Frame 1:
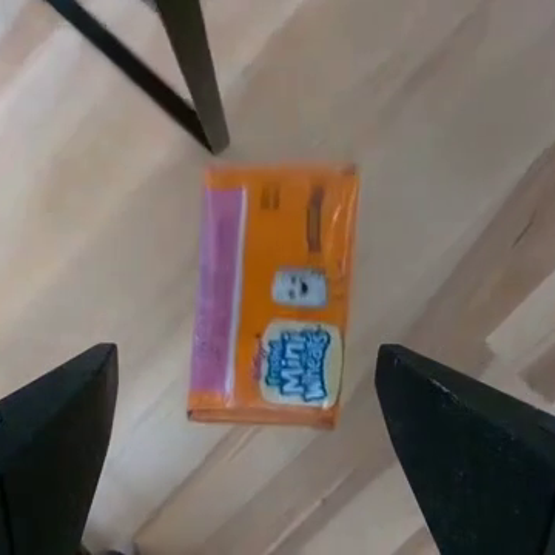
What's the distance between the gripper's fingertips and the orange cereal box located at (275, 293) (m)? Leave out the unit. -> 0.026
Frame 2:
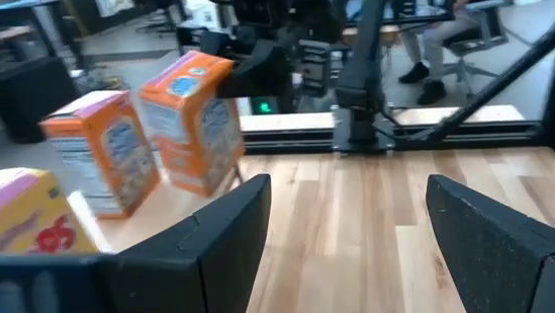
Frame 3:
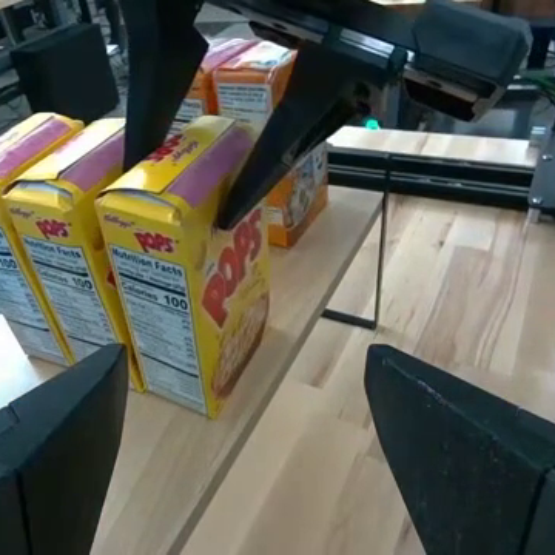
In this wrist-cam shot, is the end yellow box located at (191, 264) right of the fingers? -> No.
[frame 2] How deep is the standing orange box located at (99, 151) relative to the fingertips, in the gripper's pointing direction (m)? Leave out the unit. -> 0.190
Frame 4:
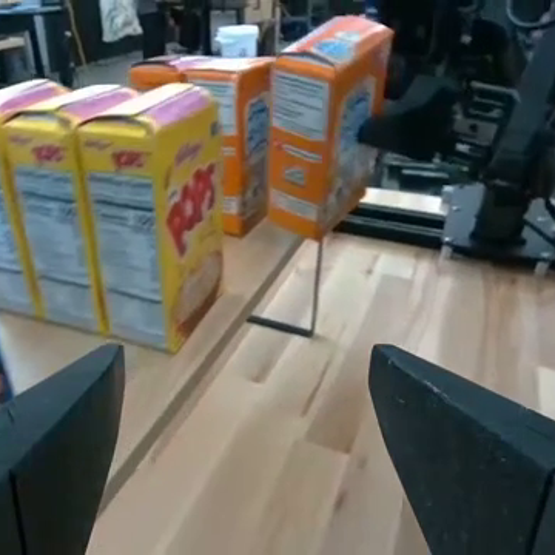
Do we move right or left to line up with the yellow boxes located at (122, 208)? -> left
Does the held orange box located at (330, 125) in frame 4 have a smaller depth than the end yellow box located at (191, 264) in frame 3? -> No.
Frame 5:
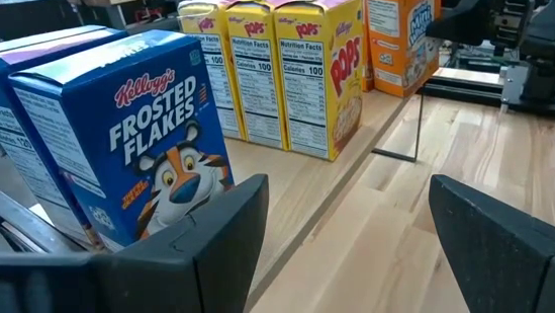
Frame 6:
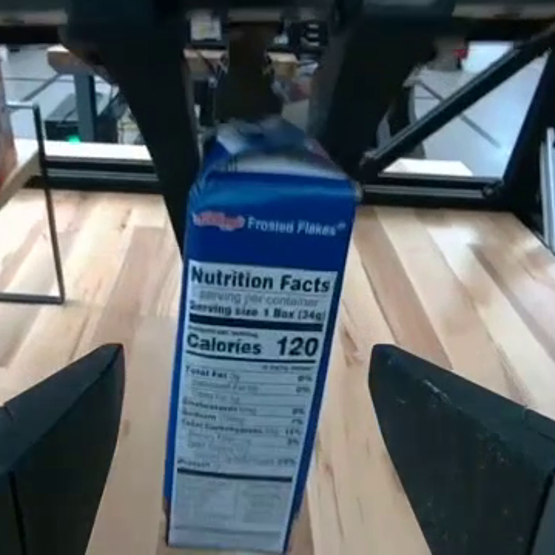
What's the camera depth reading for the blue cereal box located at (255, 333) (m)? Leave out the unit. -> 0.126
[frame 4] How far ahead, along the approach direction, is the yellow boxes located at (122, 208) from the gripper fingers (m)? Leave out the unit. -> 0.136
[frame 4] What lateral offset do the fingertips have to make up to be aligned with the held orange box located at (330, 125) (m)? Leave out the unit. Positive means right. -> +0.059
